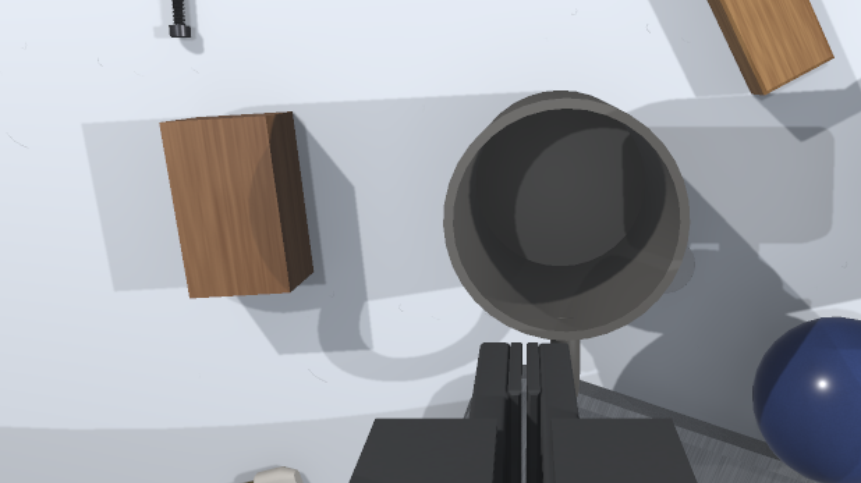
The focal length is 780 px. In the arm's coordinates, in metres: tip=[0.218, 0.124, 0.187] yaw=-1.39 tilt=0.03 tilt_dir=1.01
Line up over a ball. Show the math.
Ball: at (842, 401)
Where the gripper would land: (535, 204)
Error right in the picture ~ 0.112 m
Error up in the picture ~ -0.061 m
Picture right, in the arm's axes = (cos(yaw), sin(yaw)) = (cos(-1.39), sin(-1.39)) = (0.180, -0.984)
Picture up, in the arm's axes = (-sin(yaw), cos(yaw)) = (0.984, 0.180)
Move = error right * picture right + error up * picture up = 0.112 * (0.180, -0.984) + (-0.061) * (0.984, 0.180) = (-0.040, -0.121) m
New position = tip + move = (0.218, 0.124) + (-0.040, -0.121) = (0.178, 0.003) m
Distance to move = sqrt((-0.040)**2 + (-0.121)**2) = 0.127 m
Already lined up (within 0.02 m)? 0.127 >= 0.02, so no
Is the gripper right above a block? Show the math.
Block: at (238, 203)
Where the gripper would land: (535, 204)
Error right in the picture ~ -0.112 m
Error up in the picture ~ 0.004 m
Picture right, in the arm's axes = (cos(yaw), sin(yaw)) = (cos(-1.39), sin(-1.39)) = (0.180, -0.984)
Picture up, in the arm's axes = (-sin(yaw), cos(yaw)) = (0.984, 0.180)
Move = error right * picture right + error up * picture up = -0.112 * (0.180, -0.984) + 0.004 * (0.984, 0.180) = (-0.016, 0.111) m
New position = tip + move = (0.218, 0.124) + (-0.016, 0.111) = (0.202, 0.235) m
Distance to move = sqrt((-0.016)**2 + 0.111**2) = 0.112 m
Lined up (within 0.02 m)? 0.112 >= 0.02, so no
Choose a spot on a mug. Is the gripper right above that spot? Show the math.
Mug: at (566, 219)
Where the gripper would land: (535, 204)
Error right in the picture ~ 0.013 m
Error up in the picture ~ -0.005 m
Picture right, in the arm's axes = (cos(yaw), sin(yaw)) = (cos(-1.39), sin(-1.39)) = (0.180, -0.984)
Picture up, in the arm's axes = (-sin(yaw), cos(yaw)) = (0.984, 0.180)
Move = error right * picture right + error up * picture up = 0.013 * (0.180, -0.984) + (-0.005) * (0.984, 0.180) = (-0.003, -0.014) m
New position = tip + move = (0.218, 0.124) + (-0.003, -0.014) = (0.215, 0.110) m
Distance to move = sqrt((-0.003)**2 + (-0.014)**2) = 0.014 m
Lined up (within 0.02 m)? 0.014 < 0.02, so yes
